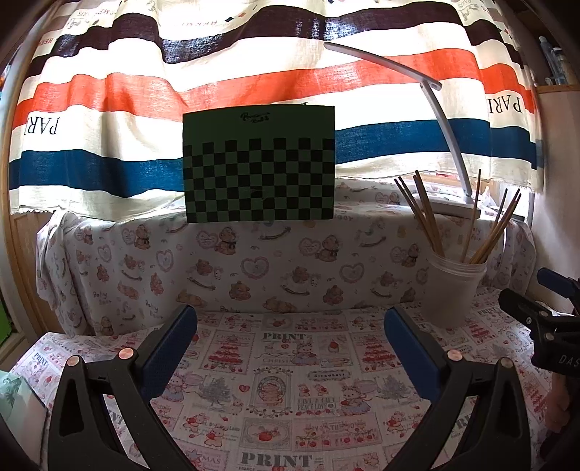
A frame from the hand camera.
Camera-to-surface at 181,271 range in metres? A rough figure will do. 0.28 m
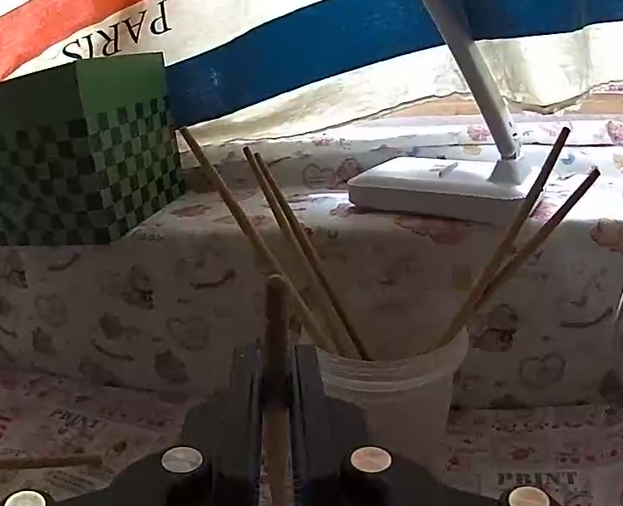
Camera-to-surface at 104,431 range in metres? A rough figure will do. 0.36 m
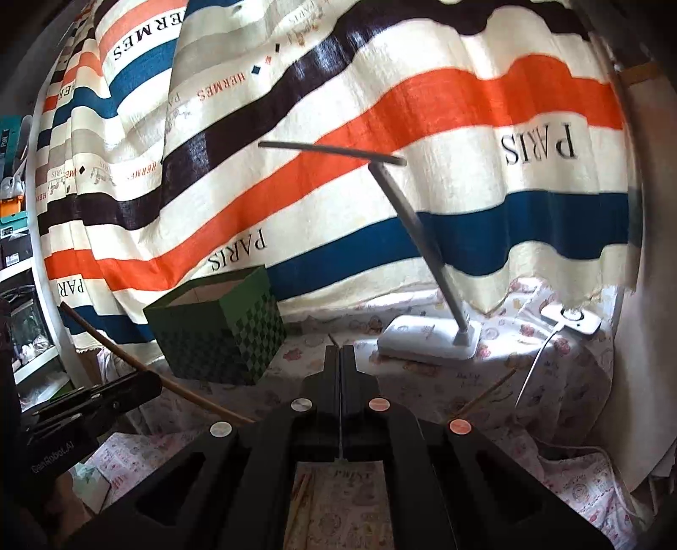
Camera-to-surface at 221,108 range in metres? A rough figure will do. 0.29 m
